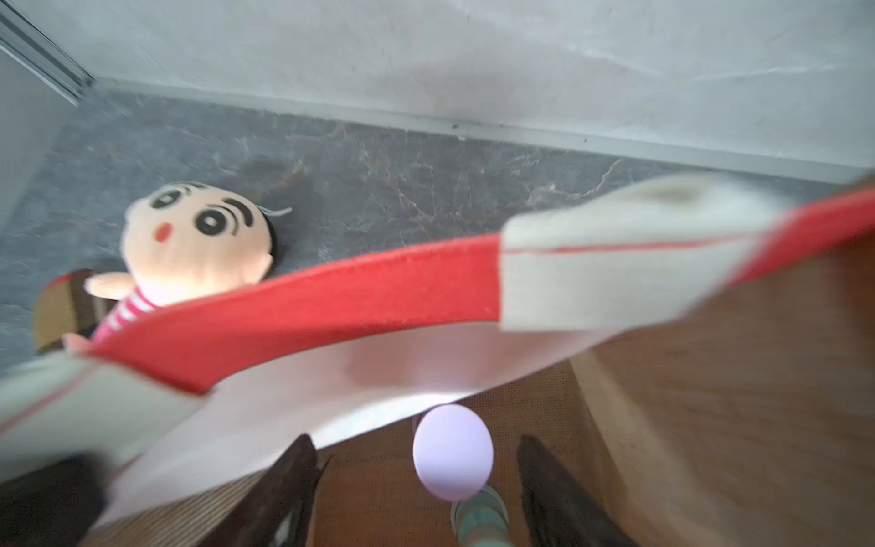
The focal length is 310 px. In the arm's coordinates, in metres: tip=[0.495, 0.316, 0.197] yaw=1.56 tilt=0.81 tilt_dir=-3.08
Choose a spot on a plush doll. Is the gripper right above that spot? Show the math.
Plush doll: pixel (198, 244)
Spot straight below the gripper: (434, 425)
Offset right in the image ~ -0.172 m
Offset up in the image ~ 0.109 m
Image right, in the arm's axes = (cos(yaw), sin(yaw)) = (cos(1.56), sin(1.56)) = (0.011, 1.000)
Image up, in the arm's axes = (-sin(yaw), cos(yaw)) = (-1.000, 0.011)
Move = offset right * image right + offset up * image up = -0.172 * (0.011, 1.000) + 0.109 * (-1.000, 0.011) = (-0.111, -0.171) m
New position = tip + move = (0.495, 0.316) + (-0.111, -0.171) = (0.384, 0.145) m
Distance to move = sqrt((-0.111)**2 + (-0.171)**2) = 0.204 m
Lined up (within 0.02 m)? 0.204 >= 0.02, so no
